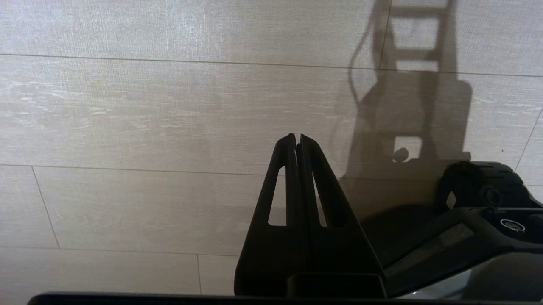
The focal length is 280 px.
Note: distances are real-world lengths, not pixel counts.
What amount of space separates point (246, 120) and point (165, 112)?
14.0cm

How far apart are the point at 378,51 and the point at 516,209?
0.934 ft

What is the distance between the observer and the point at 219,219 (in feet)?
1.827

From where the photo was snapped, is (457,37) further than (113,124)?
No

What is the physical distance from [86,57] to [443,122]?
23.74 inches

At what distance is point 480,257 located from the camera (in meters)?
0.281

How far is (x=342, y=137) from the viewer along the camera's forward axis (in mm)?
488

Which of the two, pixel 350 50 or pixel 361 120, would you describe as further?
pixel 361 120

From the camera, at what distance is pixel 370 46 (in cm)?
42.9

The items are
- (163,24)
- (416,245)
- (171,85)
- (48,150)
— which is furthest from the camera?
(48,150)

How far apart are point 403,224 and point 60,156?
650mm

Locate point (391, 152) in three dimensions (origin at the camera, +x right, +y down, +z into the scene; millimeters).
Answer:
(215, -5, 498)

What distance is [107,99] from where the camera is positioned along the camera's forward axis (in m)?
0.466

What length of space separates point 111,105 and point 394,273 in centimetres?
50.1

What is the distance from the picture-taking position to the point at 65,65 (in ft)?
1.459

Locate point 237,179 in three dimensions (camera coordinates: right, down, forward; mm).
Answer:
(-66, 45, 521)

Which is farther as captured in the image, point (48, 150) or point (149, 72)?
point (48, 150)

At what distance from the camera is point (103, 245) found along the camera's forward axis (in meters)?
0.590

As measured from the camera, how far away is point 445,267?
0.297 metres

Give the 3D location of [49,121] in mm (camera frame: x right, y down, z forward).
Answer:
(-393, -60, 483)

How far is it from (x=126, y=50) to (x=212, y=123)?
0.572 feet

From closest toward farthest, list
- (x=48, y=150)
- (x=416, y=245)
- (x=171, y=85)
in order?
(x=416, y=245), (x=171, y=85), (x=48, y=150)

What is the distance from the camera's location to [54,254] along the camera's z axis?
60.6 cm
